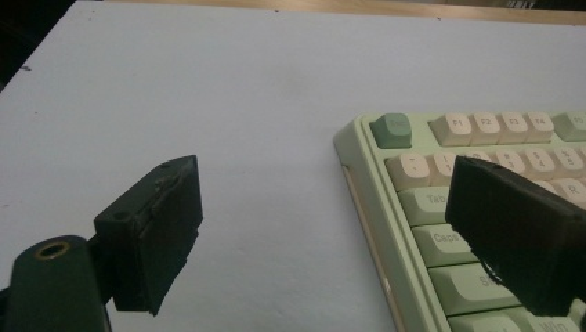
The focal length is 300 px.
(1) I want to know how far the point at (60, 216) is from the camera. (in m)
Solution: 0.148
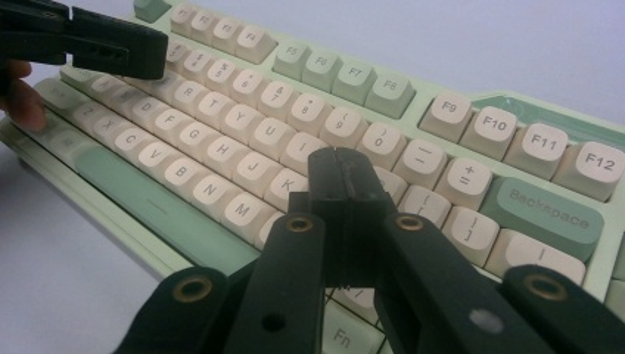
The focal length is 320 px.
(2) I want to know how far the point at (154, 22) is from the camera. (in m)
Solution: 0.214
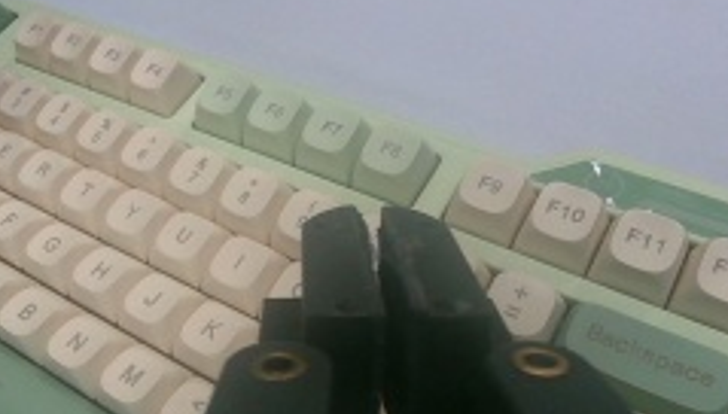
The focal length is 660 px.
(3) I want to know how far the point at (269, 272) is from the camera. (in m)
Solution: 0.163
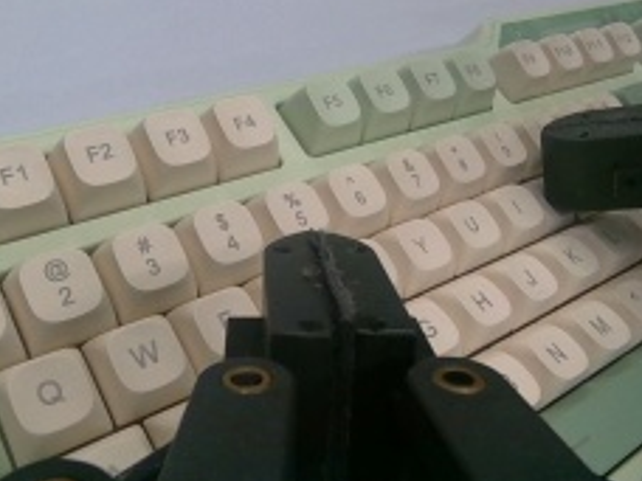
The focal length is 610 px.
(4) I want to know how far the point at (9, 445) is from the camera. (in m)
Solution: 0.098
